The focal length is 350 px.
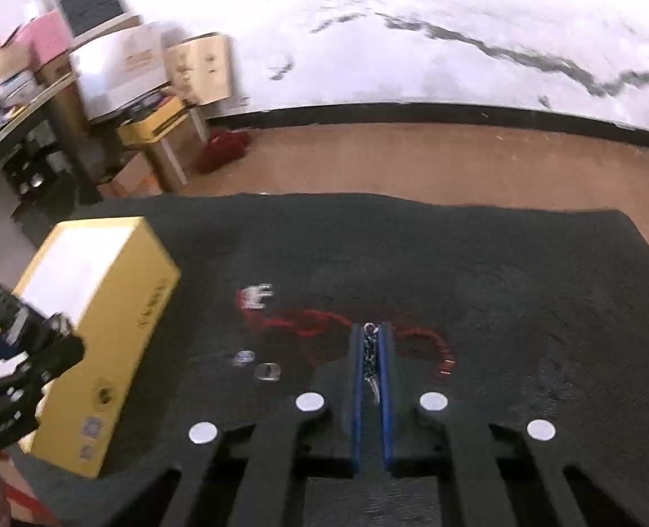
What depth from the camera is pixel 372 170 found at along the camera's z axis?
1.29 metres

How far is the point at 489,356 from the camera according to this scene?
0.29 m

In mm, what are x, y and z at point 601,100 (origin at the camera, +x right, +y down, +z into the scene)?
(1208, -733, 1025)

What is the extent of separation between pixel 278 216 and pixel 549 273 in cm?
36.5

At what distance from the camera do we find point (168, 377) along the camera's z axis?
0.35 meters

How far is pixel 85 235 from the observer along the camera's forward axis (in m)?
0.45

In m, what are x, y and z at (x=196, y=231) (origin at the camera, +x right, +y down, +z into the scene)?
(-0.200, -0.047, 0.509)

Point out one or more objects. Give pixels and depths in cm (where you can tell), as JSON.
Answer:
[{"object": "red cord necklace", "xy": [302, 321]}, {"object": "silver chain", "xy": [371, 366]}, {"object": "yellow box", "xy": [101, 333], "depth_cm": 31.7}, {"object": "dark cloth", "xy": [537, 305], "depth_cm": 31.1}]

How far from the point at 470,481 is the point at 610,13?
1653 mm

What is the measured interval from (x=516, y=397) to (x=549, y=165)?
1219 millimetres

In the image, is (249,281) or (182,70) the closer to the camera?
(249,281)

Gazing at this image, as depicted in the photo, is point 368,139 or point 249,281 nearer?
point 249,281

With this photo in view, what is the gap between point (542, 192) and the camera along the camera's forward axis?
1.03 m

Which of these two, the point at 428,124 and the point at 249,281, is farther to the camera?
the point at 428,124

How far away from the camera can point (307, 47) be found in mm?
1325

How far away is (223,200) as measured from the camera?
549 mm

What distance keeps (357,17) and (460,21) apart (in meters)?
0.43

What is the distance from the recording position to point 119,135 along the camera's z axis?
4.337 ft
